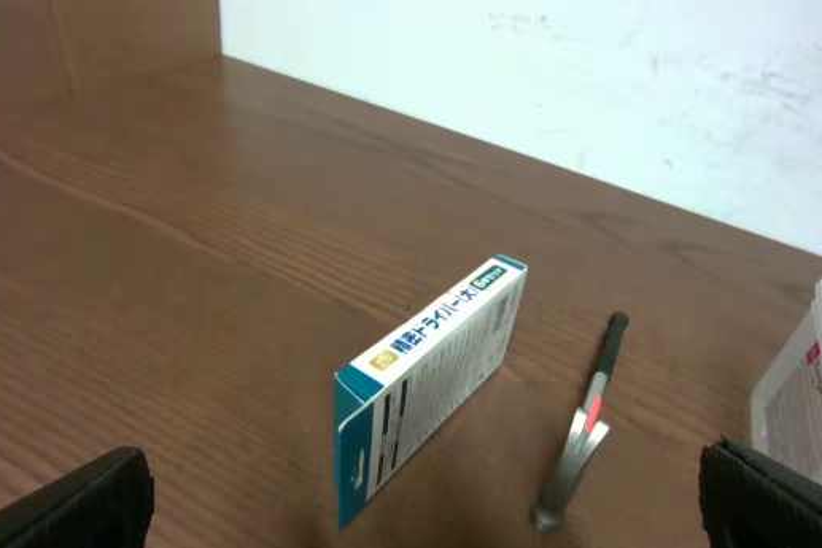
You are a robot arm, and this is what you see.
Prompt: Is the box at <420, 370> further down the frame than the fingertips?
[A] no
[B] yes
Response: [A] no

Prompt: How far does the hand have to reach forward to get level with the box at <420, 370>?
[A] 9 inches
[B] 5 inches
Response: [B] 5 inches

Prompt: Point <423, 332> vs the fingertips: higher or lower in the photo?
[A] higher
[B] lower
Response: [A] higher

